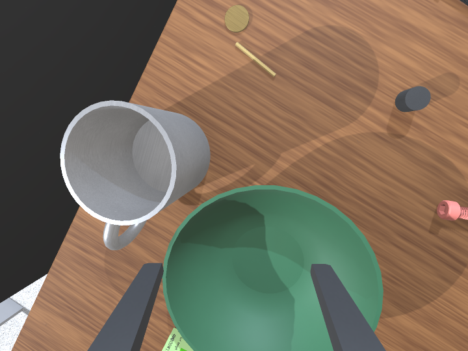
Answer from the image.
Q1. The driver bit at column 255, row 59 sits on which side of the fingers, left or right? Return JSON.
A1. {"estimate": "right"}

Q2. If we only count the gripper's forward direction, how far is the bolt at column 452, row 210 from the fingertips (cm)? Return JSON.
A2. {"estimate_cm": 10.9}

Q3. gripper pushed 20 cm where it points... still short of the mug at column 130, row 164? Return JSON.
A3. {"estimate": false}

